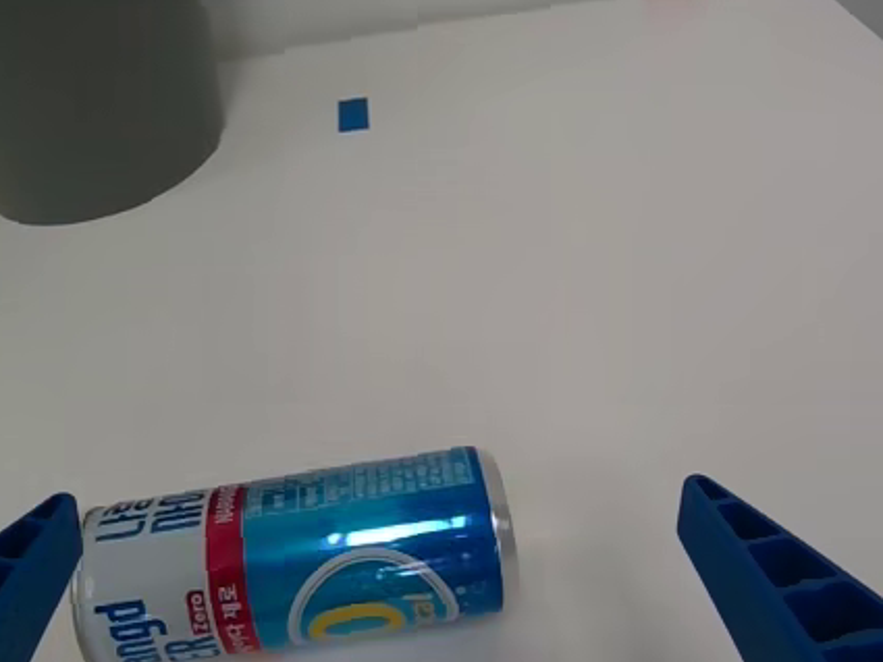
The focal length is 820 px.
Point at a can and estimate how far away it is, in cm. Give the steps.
Location: (291, 586)
Edge pixels: (71, 598), (512, 528)
Apparent size = √((512 - 71)² + (598 - 528)²) = 447 px
True size ≈ 13.4 cm
Depth = focal length · true size / apparent size = 820 · 13.4 / 447 = 24.6 cm
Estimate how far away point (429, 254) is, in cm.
40.1
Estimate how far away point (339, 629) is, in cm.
24.7
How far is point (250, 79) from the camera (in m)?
0.551
